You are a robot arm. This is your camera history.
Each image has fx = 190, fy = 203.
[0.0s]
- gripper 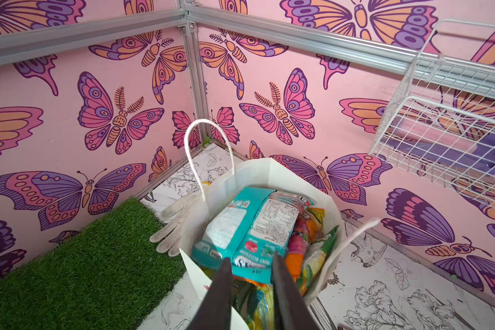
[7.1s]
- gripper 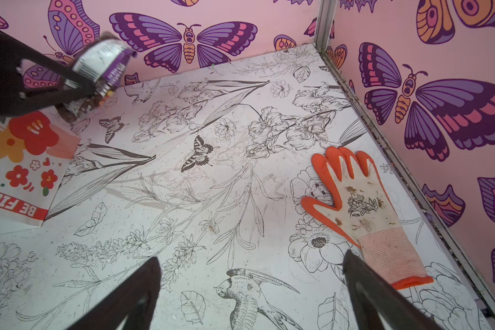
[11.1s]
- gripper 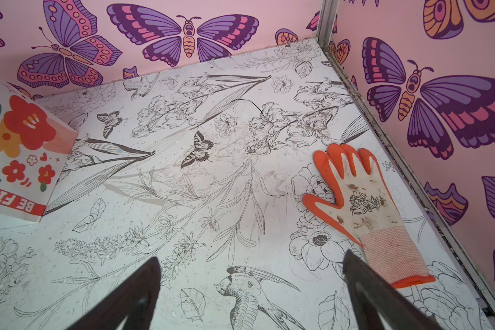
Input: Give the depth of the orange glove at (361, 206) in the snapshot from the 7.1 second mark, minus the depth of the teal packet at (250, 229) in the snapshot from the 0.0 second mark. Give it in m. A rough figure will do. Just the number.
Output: 0.06
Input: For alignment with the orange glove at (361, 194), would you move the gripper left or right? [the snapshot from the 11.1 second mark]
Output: right
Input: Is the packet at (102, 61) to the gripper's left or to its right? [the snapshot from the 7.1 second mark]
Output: left
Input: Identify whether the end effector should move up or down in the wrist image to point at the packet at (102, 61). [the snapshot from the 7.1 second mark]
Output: up
